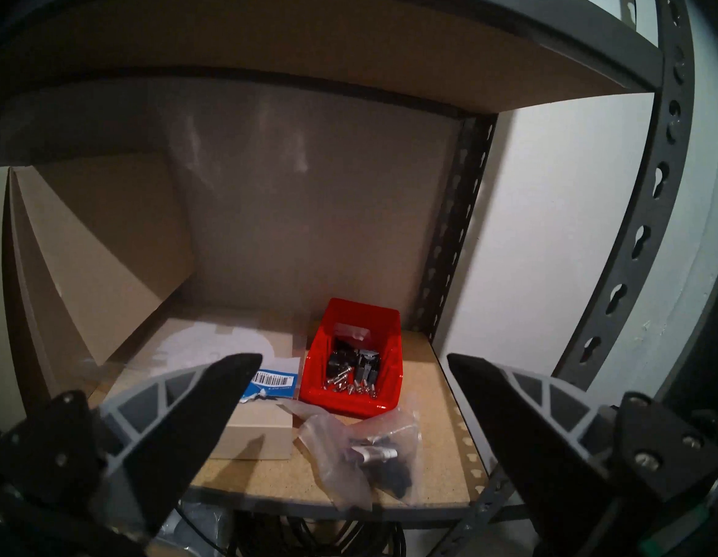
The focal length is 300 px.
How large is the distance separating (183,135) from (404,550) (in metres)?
0.773

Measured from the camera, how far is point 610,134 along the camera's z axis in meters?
0.430

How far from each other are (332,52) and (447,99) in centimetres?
17.3

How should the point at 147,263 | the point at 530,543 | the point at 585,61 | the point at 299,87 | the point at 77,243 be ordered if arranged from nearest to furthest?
the point at 585,61, the point at 77,243, the point at 147,263, the point at 299,87, the point at 530,543

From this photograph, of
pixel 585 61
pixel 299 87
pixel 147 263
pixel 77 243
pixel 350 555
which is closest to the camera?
pixel 585 61

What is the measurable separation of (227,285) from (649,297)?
892 millimetres

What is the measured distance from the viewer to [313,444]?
238mm

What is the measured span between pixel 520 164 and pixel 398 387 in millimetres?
393

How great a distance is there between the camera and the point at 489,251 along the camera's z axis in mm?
508

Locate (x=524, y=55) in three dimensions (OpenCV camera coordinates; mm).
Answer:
(111, -148, 171)

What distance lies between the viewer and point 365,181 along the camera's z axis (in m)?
0.449

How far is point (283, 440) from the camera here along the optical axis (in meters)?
0.261

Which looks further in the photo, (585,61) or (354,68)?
(354,68)

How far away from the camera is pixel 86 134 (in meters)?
0.382

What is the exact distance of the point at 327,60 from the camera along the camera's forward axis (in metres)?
0.280

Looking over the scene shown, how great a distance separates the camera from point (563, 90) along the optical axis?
0.212 meters

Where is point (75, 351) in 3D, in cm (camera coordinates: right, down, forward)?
(-28.0, 7.2, 24.3)

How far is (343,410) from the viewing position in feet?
1.037

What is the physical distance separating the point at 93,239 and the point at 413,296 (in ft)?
1.500

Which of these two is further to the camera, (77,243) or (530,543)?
(530,543)

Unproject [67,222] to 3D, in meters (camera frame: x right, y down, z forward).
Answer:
(-0.248, -0.048, 0.208)

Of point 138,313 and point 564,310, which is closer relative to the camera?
point 138,313

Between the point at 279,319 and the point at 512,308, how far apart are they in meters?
0.432
